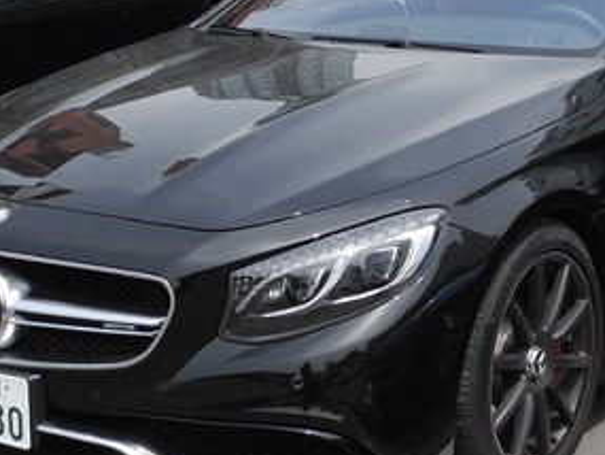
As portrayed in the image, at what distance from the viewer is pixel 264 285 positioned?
9.79ft

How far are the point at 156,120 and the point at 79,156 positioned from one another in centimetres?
27

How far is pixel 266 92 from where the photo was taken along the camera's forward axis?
3772mm

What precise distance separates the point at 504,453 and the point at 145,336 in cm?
96

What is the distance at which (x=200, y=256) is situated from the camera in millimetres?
2999

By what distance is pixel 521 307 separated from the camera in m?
3.37

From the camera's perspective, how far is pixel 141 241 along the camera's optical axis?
307cm

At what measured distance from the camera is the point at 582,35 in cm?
402

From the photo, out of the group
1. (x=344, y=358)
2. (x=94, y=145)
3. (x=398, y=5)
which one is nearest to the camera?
(x=344, y=358)

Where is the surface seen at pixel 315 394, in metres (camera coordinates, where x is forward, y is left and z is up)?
(2.92, -0.03, -0.36)

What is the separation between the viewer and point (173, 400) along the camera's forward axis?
2981 mm

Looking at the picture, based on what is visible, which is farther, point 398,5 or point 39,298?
point 398,5

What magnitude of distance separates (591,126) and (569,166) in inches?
7.7

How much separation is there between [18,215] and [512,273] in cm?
119

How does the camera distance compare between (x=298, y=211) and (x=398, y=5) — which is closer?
(x=298, y=211)

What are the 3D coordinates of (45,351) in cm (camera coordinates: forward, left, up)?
(316, 59, -28)

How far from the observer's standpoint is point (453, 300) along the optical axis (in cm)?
307

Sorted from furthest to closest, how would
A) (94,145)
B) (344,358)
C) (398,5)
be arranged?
(398,5)
(94,145)
(344,358)

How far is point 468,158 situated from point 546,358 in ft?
1.90

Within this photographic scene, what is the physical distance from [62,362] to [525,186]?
1.19m

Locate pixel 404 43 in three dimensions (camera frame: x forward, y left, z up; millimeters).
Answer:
(4174, -317, 572)

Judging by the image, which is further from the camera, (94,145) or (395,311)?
(94,145)

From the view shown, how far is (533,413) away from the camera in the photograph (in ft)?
11.3
